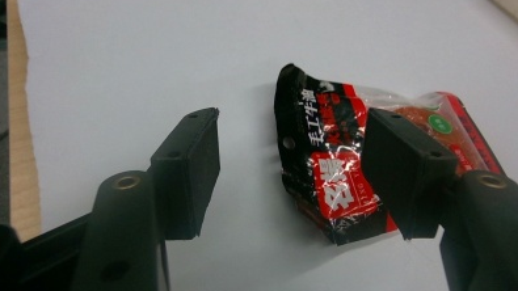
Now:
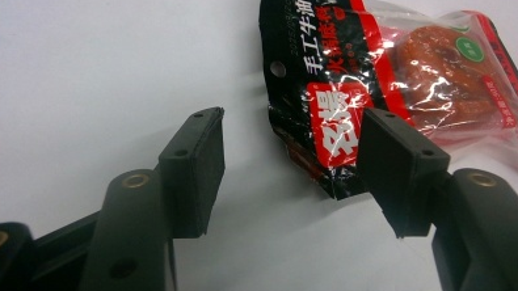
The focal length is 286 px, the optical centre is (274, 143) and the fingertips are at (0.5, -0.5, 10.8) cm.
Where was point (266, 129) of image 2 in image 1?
[280, 189]
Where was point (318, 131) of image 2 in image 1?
[320, 190]
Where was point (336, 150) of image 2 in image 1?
[335, 205]
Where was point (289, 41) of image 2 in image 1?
[296, 121]
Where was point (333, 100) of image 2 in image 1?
[332, 165]
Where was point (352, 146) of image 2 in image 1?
[348, 201]
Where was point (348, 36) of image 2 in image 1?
[342, 115]
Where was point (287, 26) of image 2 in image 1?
[295, 110]
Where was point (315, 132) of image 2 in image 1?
[318, 191]
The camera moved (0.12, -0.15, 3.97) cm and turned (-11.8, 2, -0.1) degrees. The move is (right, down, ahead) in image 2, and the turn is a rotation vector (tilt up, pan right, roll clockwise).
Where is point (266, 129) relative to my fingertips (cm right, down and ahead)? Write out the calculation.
In image 1: (280, 189)
Lens distortion: small
Corrected for the turn = (280, 189) rotated by (11.8, -2, 0.1) degrees = (270, 130)
Shift in x = 270 - 266 = 4 px, too small to triangulate
Depth ≈ 13.4 cm
Right of the camera = (x - centre x) × depth / focal length = (266 - 274) × 13.4 / 286 = -0.4 cm
Down from the camera = (y - centre y) × depth / focal length = (129 - 143) × 13.4 / 286 = -0.7 cm
Offset = (right, down, depth) - fingertips = (-0.4, -0.7, 13.4) - (0.5, -0.5, 10.8) = (-0.9, -0.2, 2.6) cm
Would the fingertips close on that exact spot? no
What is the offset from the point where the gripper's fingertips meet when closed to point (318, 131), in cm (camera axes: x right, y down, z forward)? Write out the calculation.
In image 1: (320, 190)
Lens distortion: small, but the point shifts too little to triangulate reliably
Depth ≈ 12.0 cm
Right of the camera = (x - centre x) × depth / focal length = (318 - 274) × 12.0 / 286 = 1.8 cm
Down from the camera = (y - centre y) × depth / focal length = (131 - 143) × 12.0 / 286 = -0.5 cm
Offset = (right, down, depth) - fingertips = (1.8, -0.5, 12.0) - (0.5, -0.5, 10.8) = (1.3, 0.0, 1.2) cm
Would the fingertips close on that exact spot? maybe
